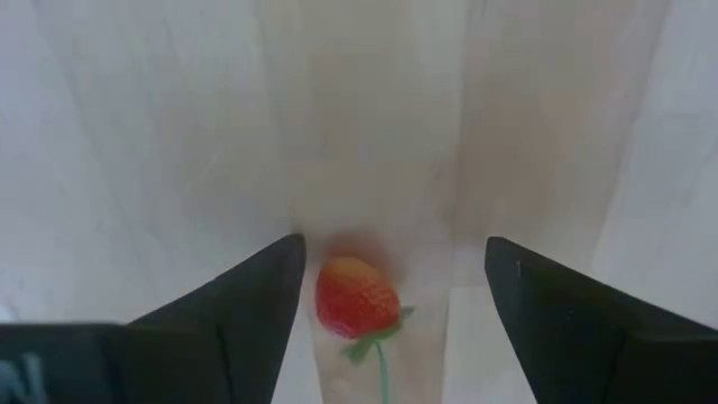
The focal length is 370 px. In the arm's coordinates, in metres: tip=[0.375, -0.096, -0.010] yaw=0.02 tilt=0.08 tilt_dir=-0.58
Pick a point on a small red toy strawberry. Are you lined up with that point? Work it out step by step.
Small red toy strawberry: at (358, 297)
Spot straight below the gripper: (393, 264)
Error right in the picture ≈ -0.012 m
Error up in the picture ≈ -0.002 m
Picture right, in the arm's axes = (cos(yaw), sin(yaw)) = (cos(0.02), sin(0.02)) = (1.000, 0.020)
Picture up, in the arm's axes = (-sin(yaw), cos(yaw)) = (-0.020, 1.000)
Move = error right × picture right + error up × picture up = -0.012 × (1.000, 0.020) + (-0.002) × (-0.020, 1.000) = (-0.012, -0.002) m
New position = tip + move = (0.375, -0.096) + (-0.012, -0.002) = (0.363, -0.098) m
Length of the move = √((-0.012)² + (-0.002)²) = 0.012 m
Lined up (within 0.02 m)? 0.012 < 0.02, so yes
